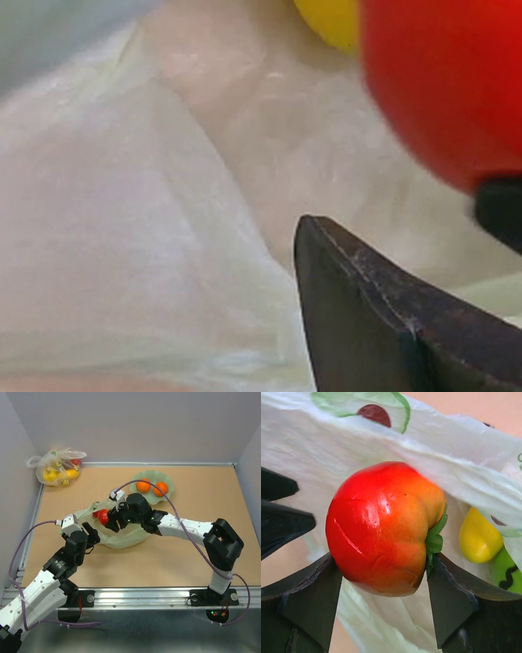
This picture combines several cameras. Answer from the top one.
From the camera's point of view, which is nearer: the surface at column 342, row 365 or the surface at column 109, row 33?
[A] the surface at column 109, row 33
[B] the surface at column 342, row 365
B
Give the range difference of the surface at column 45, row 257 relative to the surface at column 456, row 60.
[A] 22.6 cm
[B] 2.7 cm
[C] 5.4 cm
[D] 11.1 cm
D
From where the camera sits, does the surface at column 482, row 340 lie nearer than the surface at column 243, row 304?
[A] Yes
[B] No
A
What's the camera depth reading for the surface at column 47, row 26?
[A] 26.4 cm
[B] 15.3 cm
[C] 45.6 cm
A
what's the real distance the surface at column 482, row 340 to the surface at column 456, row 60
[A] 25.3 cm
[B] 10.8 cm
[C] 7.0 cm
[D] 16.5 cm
C
